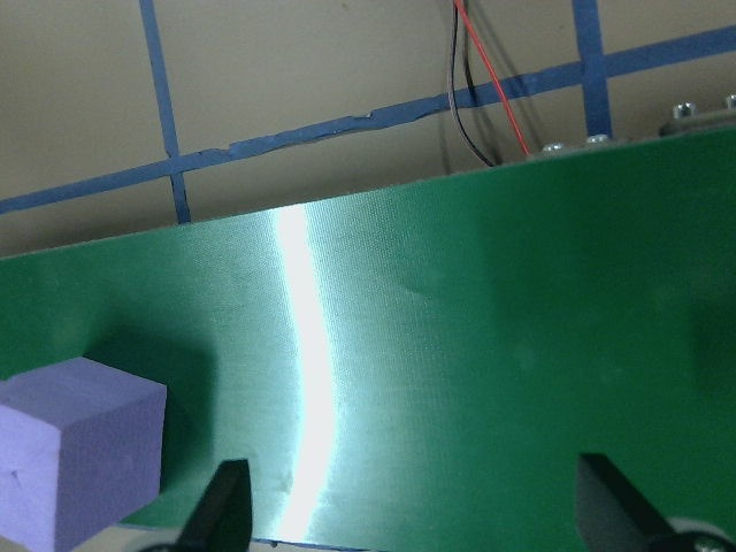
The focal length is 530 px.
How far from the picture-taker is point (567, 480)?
19.1cm

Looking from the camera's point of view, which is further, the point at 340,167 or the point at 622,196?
the point at 340,167

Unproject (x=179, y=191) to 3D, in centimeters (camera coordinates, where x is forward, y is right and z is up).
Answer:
(32.4, -11.7, 5.1)

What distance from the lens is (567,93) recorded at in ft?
0.782

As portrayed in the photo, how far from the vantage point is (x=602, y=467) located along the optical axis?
135 millimetres

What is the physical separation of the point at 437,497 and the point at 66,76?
1.118 ft

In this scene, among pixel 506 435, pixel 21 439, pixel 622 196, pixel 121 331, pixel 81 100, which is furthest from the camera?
pixel 81 100

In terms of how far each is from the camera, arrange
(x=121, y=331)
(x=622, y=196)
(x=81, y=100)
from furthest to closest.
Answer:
(x=81, y=100), (x=121, y=331), (x=622, y=196)

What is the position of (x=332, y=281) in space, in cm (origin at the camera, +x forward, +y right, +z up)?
(21.5, -1.6, -0.2)

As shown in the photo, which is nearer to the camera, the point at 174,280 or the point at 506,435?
the point at 506,435

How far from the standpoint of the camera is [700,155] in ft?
0.531

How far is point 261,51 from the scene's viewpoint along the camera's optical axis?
29.1 centimetres

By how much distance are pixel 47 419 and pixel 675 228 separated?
244 millimetres

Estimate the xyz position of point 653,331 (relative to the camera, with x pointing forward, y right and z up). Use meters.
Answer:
(0.174, 0.092, -0.019)

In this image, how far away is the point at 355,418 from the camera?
0.219m

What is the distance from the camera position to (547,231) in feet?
0.595

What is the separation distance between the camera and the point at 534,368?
0.623 feet

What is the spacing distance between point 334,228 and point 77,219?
9.31 inches

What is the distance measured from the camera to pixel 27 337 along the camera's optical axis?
289 millimetres

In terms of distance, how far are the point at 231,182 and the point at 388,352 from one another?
0.157m

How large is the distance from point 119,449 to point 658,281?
0.229 metres

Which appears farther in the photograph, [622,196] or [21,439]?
[21,439]

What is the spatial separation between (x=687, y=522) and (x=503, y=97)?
186 mm
